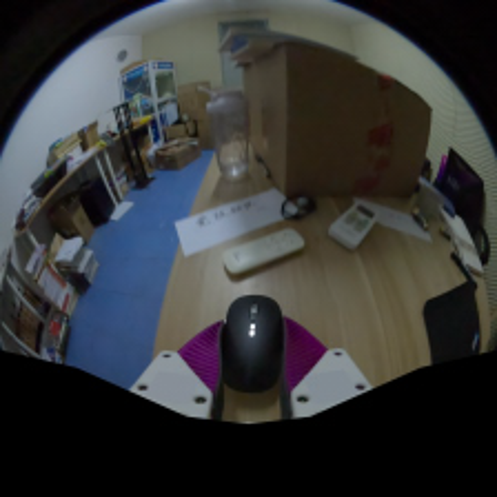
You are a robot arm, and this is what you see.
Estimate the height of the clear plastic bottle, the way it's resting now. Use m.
0.202
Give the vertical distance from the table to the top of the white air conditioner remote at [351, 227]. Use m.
0.019
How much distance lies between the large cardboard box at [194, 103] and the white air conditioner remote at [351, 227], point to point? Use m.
3.031
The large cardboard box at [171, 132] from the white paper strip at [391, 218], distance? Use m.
3.009
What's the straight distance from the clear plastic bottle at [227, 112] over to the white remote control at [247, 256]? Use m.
0.285
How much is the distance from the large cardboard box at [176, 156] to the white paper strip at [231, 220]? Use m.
2.219
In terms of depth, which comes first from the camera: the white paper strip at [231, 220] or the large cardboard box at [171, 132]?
white paper strip
